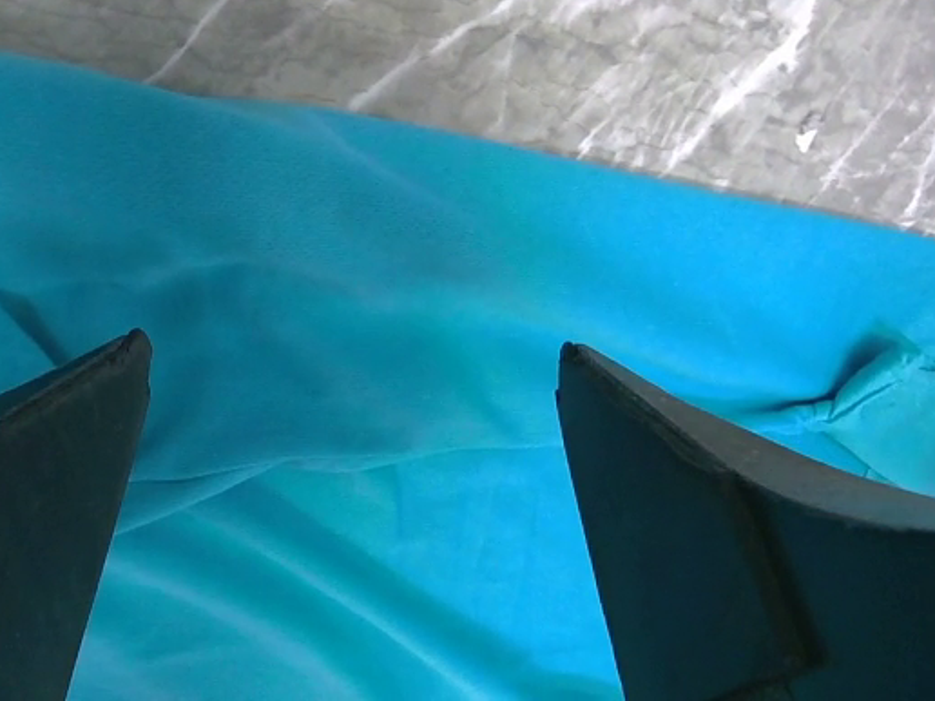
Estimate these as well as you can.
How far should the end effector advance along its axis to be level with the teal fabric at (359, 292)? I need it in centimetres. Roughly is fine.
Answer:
~5 centimeters
